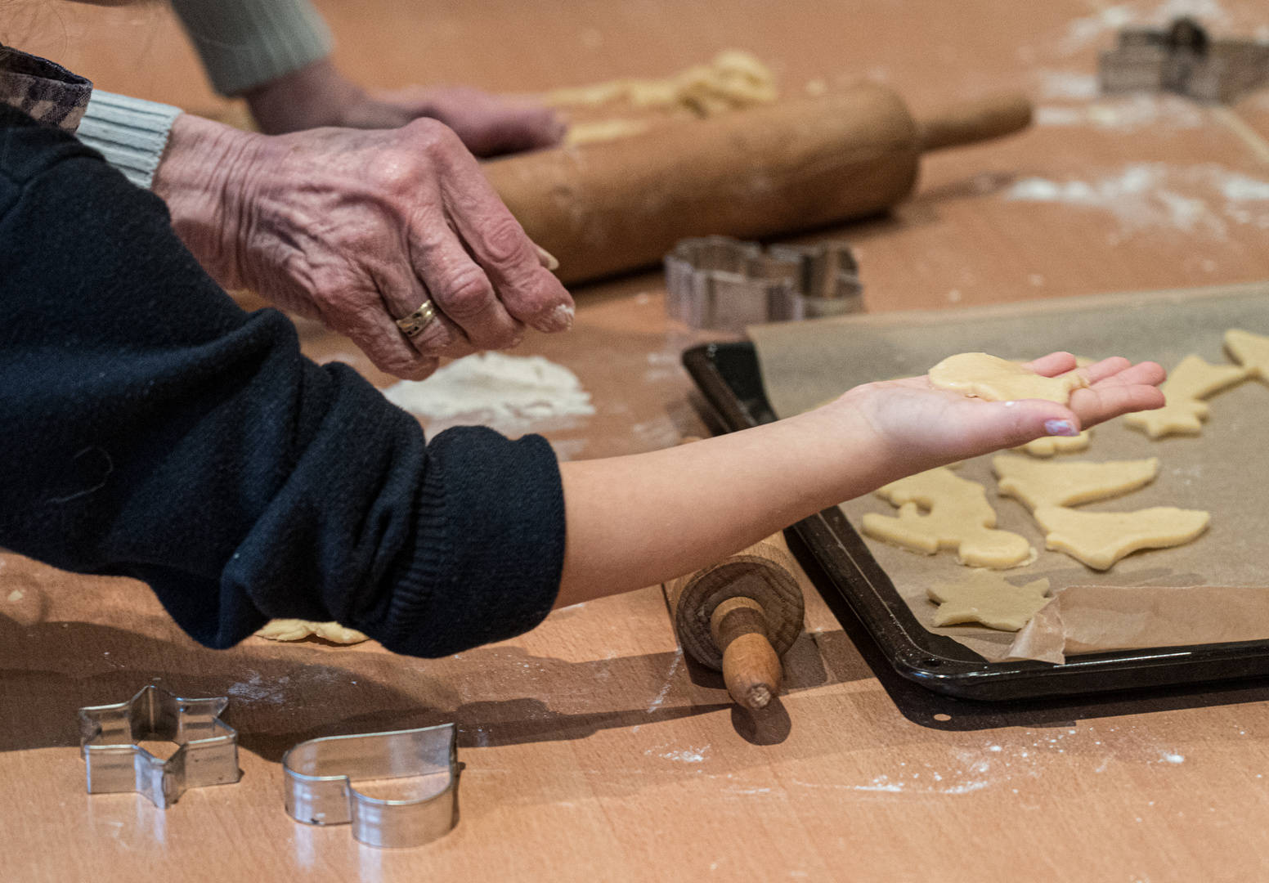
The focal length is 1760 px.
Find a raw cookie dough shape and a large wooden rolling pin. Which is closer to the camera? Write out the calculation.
Raw cookie dough shape: pixel (1118, 531), depth ≈ 77.2 cm
Large wooden rolling pin: pixel (731, 175), depth ≈ 104.0 cm
Comparison: 77.2 < 104.0
Closer to the camera: raw cookie dough shape
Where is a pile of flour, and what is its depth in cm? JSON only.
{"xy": [495, 391], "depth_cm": 91.9}
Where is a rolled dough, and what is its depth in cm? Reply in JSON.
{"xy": [685, 87], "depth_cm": 118.8}
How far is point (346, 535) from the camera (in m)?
0.635
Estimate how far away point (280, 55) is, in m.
1.009
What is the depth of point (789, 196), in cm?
106.4
